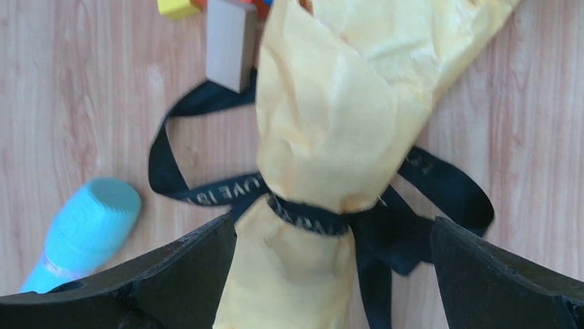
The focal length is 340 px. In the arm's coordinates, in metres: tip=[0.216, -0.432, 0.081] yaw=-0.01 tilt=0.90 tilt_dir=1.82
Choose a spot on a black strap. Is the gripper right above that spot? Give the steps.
Black strap: pixel (391, 231)
Where the gripper would land: (335, 221)
Error right in the picture ~ 0.020 m
Error up in the picture ~ -0.009 m
Picture right, in the arm's axes = (cos(yaw), sin(yaw)) = (cos(-0.01), sin(-0.01)) = (1.000, -0.010)
Picture up, in the arm's axes = (-sin(yaw), cos(yaw)) = (0.010, 1.000)
Move = error right * picture right + error up * picture up = 0.020 * (1.000, -0.010) + (-0.009) * (0.010, 1.000) = (0.020, -0.009) m
Goal = tip + move = (0.216, -0.432) + (0.020, -0.009) = (0.236, -0.441) m
Length of the move = sqrt(0.020**2 + (-0.009)**2) = 0.022 m
Lined up (within 0.02 m)? 0.022 >= 0.02, so no
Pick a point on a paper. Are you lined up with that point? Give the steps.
Paper: pixel (363, 61)
Where the gripper would land: (335, 221)
Error right in the picture ~ 0.014 m
Error up in the picture ~ 0.066 m
Picture right, in the arm's axes = (cos(yaw), sin(yaw)) = (cos(-0.01), sin(-0.01)) = (1.000, -0.010)
Picture up, in the arm's axes = (-sin(yaw), cos(yaw)) = (0.010, 1.000)
Move = error right * picture right + error up * picture up = 0.014 * (1.000, -0.010) + 0.066 * (0.010, 1.000) = (0.015, 0.066) m
Goal = tip + move = (0.216, -0.432) + (0.015, 0.066) = (0.231, -0.366) m
Length of the move = sqrt(0.015**2 + 0.066**2) = 0.068 m
Lined up (within 0.02 m)? 0.068 >= 0.02, so no
